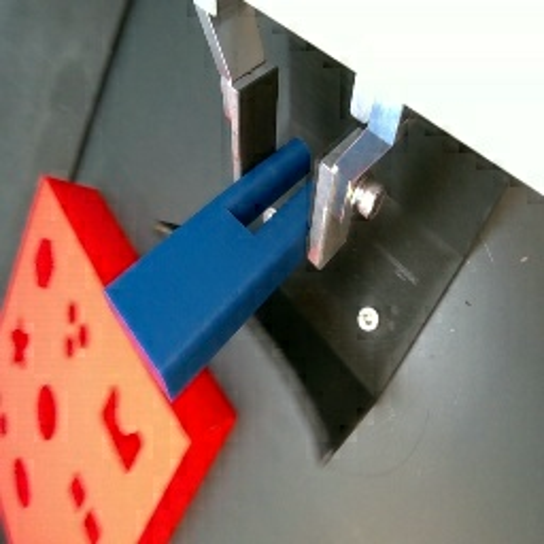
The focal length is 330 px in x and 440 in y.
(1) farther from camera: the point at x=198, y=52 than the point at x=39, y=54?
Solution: no
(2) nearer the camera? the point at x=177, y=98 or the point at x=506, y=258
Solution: the point at x=506, y=258
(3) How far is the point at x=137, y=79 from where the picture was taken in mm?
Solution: 304 millimetres
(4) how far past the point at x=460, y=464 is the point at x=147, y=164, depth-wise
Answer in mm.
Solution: 130 millimetres
